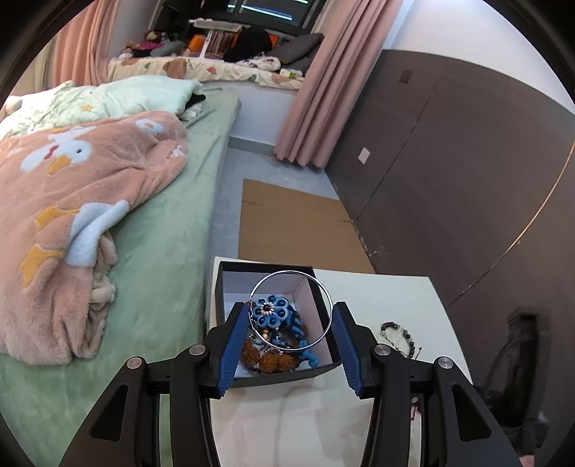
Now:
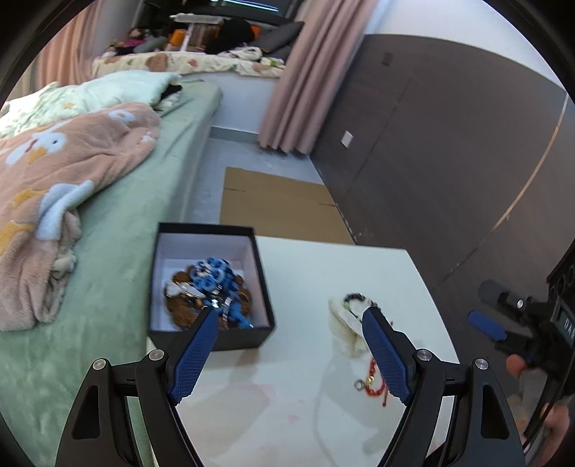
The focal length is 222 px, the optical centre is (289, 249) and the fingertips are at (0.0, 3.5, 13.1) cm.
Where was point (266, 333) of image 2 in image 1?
[330, 368]
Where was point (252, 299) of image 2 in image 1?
[309, 334]
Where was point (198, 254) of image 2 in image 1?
[254, 288]
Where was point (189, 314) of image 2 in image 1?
[257, 351]
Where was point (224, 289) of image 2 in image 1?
[287, 325]
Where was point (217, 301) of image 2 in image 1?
[280, 337]
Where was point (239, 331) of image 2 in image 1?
[308, 370]
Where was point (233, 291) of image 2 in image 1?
[298, 327]
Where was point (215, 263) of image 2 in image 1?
[277, 301]
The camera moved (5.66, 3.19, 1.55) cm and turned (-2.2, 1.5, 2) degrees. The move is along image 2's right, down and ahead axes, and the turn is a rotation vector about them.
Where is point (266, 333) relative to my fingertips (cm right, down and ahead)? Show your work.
Match in image 1: (330, 368)
Lens distortion: too large to triangulate
Estimated depth: about 17.4 cm
Right of the camera: about -1.9 cm
Down from the camera: about 6.9 cm
From the fingertips = (right, down, depth) - fingertips = (-1.9, 6.9, 17.4) - (0.0, 3.5, 13.1) = (-1.9, 3.4, 4.3) cm
Would closing now pinch that exact spot? no
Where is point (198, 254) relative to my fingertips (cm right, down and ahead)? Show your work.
Match in image 1: (254, 288)
Lens distortion: too large to triangulate
Estimated depth: about 23.4 cm
Right of the camera: about -10.2 cm
Down from the camera: about 0.5 cm
From the fingertips = (right, down, depth) - fingertips = (-10.2, 0.5, 23.4) - (0.0, 3.5, 13.1) = (-10.2, -3.0, 10.3) cm
Would closing now pinch that exact spot? no
